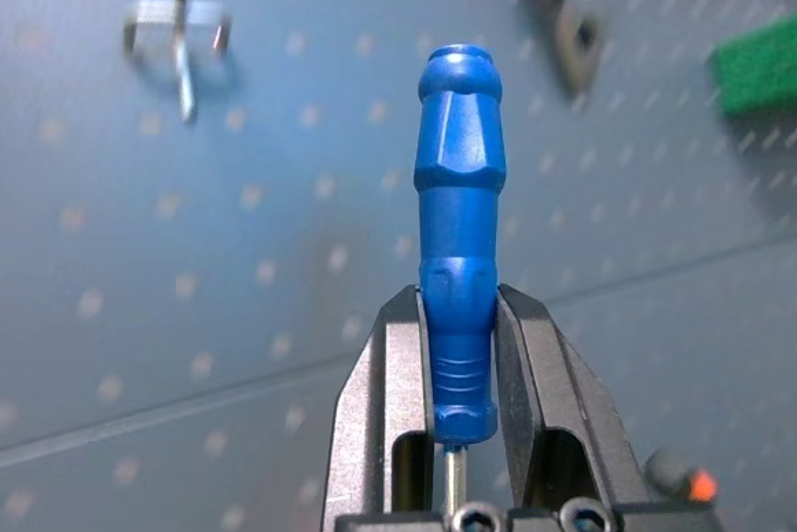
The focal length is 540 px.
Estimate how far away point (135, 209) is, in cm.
17.0
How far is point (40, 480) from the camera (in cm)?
15.3
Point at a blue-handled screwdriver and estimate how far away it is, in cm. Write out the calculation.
Position in the image: (459, 246)
Edge pixels: (421, 279), (496, 279)
Size in the image = 496 − 421 = 75 px
Actual size ≈ 2.5 cm
Depth = focal length × actual size ÷ size in the image = 540 × 2.5 ÷ 75 = 18.0 cm
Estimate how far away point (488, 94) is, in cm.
17.5
